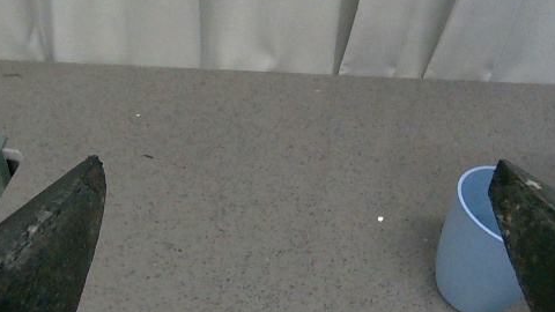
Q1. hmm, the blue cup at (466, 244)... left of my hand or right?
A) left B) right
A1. B)

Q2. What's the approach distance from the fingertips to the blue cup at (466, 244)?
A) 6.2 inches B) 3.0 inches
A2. A)

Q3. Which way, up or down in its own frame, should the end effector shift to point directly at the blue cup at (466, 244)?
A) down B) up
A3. A)

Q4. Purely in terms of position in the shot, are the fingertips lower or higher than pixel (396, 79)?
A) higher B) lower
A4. B)

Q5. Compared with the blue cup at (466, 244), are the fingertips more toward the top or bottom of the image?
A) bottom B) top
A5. B)

